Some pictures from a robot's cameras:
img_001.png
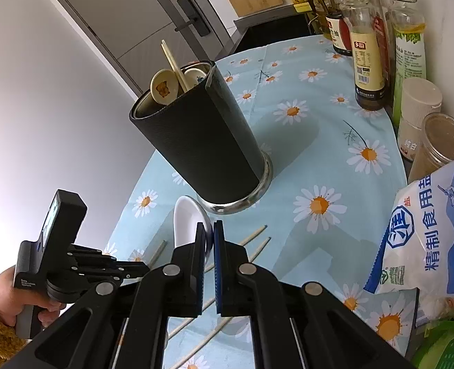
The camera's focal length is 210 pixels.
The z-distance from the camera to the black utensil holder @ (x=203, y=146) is 0.20 m.
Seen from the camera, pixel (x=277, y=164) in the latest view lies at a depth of 0.29 m.
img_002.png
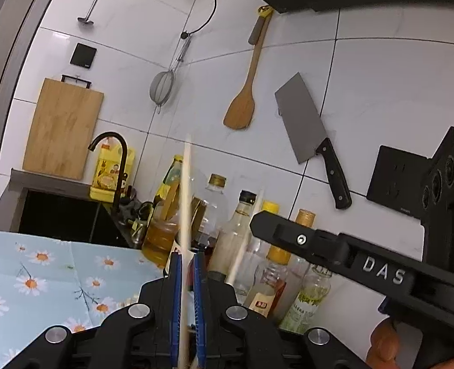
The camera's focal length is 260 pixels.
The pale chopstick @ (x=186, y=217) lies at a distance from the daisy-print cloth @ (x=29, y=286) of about 0.39 m.
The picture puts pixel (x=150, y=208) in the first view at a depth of 0.35 m.
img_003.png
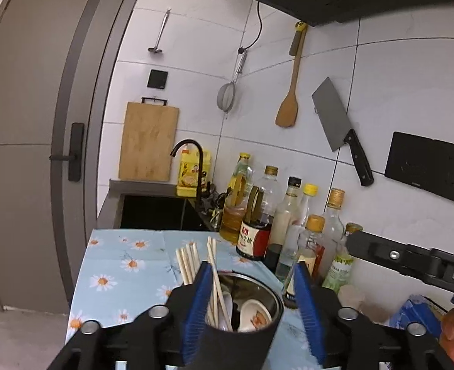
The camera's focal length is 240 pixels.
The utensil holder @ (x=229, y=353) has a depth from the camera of 0.17 m.
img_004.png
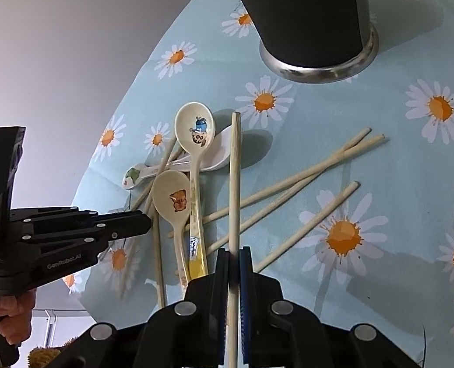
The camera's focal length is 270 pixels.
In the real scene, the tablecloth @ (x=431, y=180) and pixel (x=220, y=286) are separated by 0.16 m, point to point.
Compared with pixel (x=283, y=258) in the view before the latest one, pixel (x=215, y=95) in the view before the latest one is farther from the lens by 0.62 m.
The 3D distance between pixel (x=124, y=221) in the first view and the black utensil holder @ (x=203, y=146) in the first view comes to 0.26 m.
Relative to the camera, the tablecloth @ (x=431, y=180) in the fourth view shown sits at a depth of 0.15 m.
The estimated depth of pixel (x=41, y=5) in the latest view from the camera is 0.81 m.
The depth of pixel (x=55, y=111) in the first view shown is 0.99 m.
